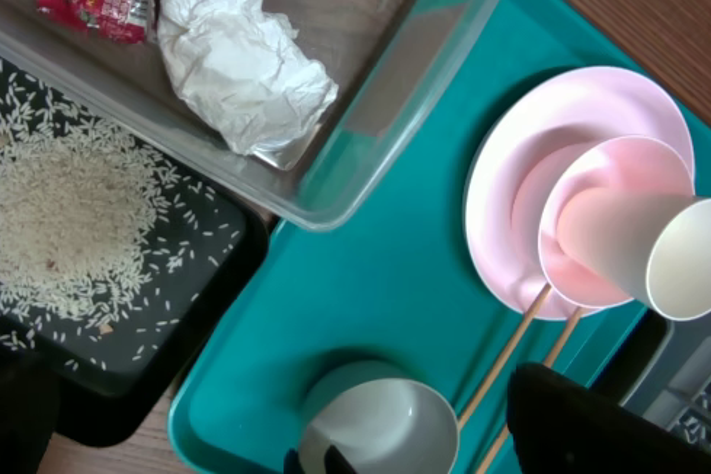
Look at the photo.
whats the distance to the smaller pink dish near (634, 163) from the gripper fingers -> approximately 345 mm
Is the white tissue near (249, 83) right of the gripper or left of it? -> left
how far is the cup near (663, 242) off the gripper centerline, left or right? -> right 218 mm
The plate near (598, 103): how far in front of the fingers, along the direction the hand points? -> approximately 259 mm
